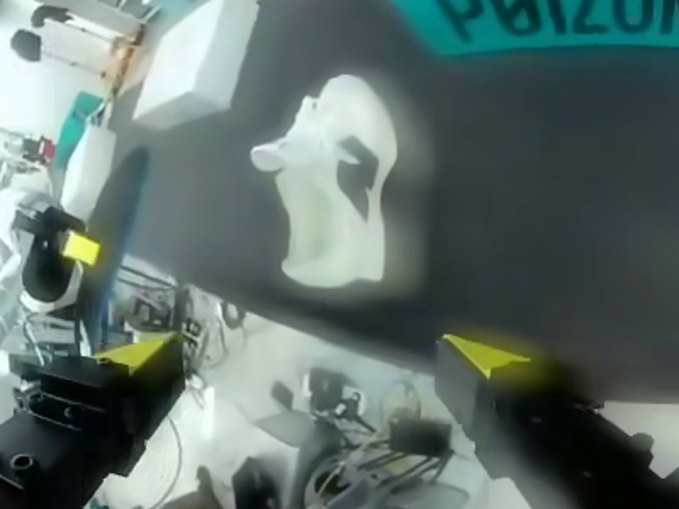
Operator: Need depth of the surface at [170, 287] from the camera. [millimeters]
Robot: 2074 mm.
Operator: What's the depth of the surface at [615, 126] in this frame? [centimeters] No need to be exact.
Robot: 28 cm.
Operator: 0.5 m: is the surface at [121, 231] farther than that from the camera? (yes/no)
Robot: No.
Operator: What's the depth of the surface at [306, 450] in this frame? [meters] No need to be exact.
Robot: 1.09 m.
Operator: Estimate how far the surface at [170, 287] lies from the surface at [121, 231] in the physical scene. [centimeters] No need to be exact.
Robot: 201 cm.
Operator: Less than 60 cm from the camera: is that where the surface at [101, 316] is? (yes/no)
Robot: Yes.
